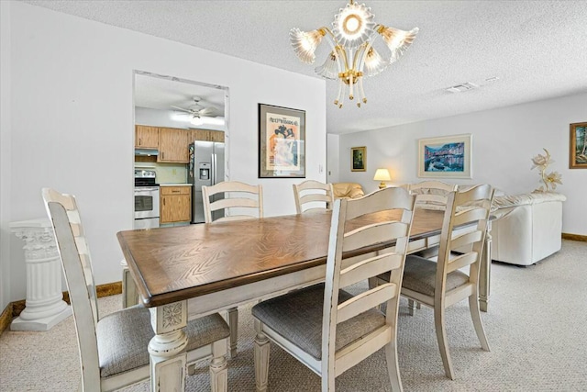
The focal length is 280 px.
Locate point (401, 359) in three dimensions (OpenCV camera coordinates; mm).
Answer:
(620, 940, 1594)

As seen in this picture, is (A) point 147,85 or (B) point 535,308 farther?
(A) point 147,85

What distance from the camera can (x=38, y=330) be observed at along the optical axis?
1.86 m

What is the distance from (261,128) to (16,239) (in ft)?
7.85

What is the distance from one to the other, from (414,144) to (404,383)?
6.26 meters

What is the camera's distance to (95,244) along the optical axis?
2408mm

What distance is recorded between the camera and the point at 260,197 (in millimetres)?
2129

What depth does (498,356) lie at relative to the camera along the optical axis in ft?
5.26

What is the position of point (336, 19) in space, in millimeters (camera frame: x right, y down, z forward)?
(262, -1082, 1701)

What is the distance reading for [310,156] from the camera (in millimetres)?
3789

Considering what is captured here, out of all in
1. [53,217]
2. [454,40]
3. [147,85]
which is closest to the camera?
[53,217]

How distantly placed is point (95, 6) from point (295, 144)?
230 cm

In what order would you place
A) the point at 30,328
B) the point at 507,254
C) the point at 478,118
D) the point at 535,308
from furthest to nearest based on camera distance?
the point at 478,118
the point at 507,254
the point at 535,308
the point at 30,328

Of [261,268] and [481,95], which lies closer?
[261,268]

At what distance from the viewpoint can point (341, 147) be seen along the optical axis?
336 inches

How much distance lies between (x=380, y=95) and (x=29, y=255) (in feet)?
15.1

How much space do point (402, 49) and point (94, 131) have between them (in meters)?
2.52

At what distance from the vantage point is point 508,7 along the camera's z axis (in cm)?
214

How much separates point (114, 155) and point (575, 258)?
18.0 ft

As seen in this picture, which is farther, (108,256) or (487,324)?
(108,256)

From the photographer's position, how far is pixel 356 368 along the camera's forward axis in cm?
151

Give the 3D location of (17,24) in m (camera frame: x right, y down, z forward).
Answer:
(-2.09, -1.30, 2.10)

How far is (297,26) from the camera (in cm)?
239
